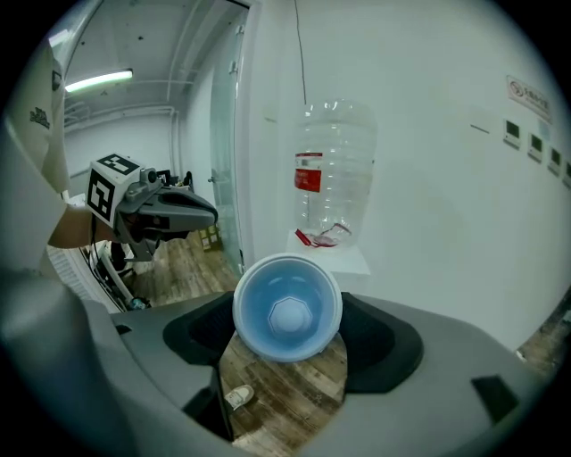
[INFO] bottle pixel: (332,170)
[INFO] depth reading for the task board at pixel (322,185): No task board in this image
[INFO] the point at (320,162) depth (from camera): 31 centimeters
